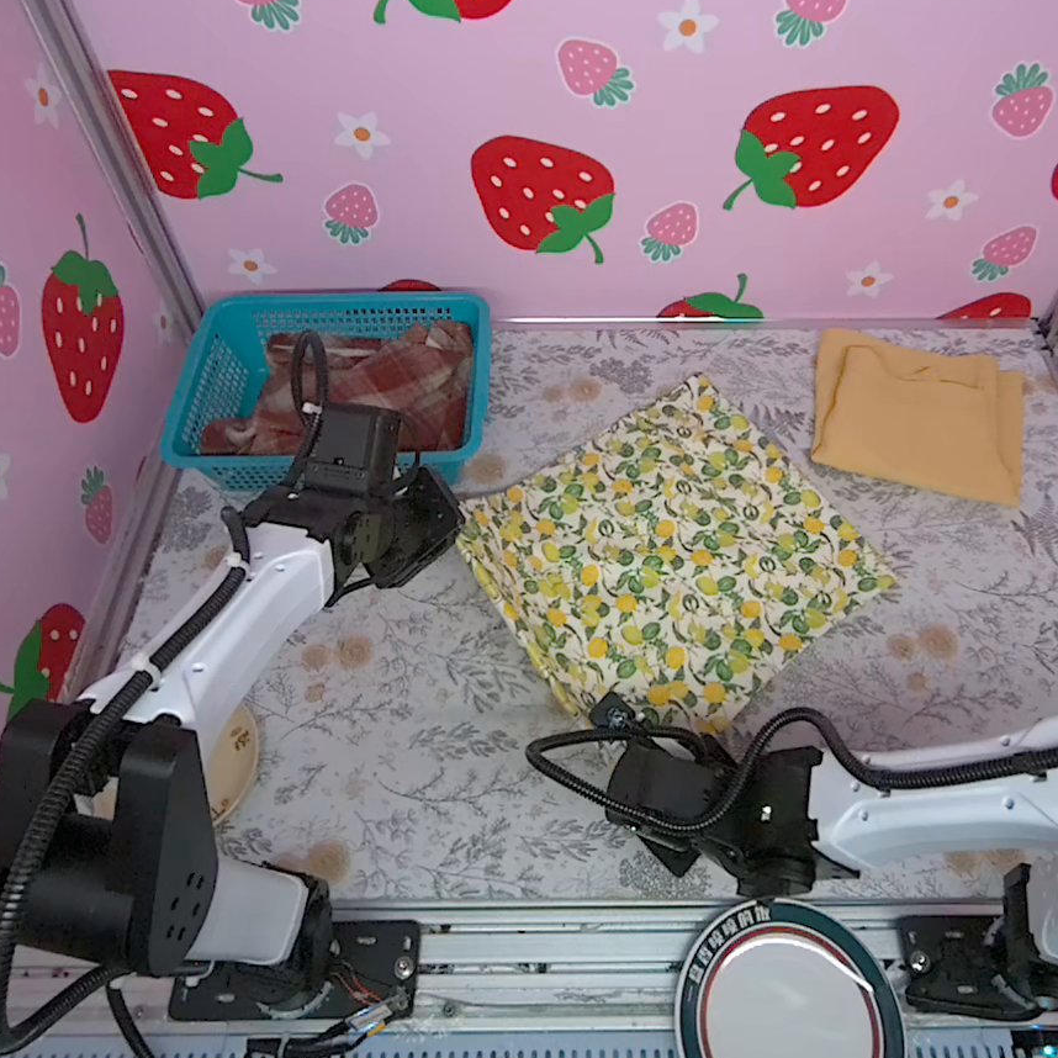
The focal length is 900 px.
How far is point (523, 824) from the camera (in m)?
0.834
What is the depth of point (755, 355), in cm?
121.6
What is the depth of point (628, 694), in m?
0.906
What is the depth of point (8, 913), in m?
0.364
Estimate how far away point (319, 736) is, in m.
0.886
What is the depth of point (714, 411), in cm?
114.2
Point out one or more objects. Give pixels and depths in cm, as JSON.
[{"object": "white plate green rim", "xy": [777, 969], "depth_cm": 74.7}]
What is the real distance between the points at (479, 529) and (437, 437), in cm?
18.4
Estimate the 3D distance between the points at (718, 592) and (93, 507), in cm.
70.8
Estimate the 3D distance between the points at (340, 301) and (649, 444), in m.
0.437
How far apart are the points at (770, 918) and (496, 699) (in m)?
0.317
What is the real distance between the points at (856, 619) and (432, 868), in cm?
49.3
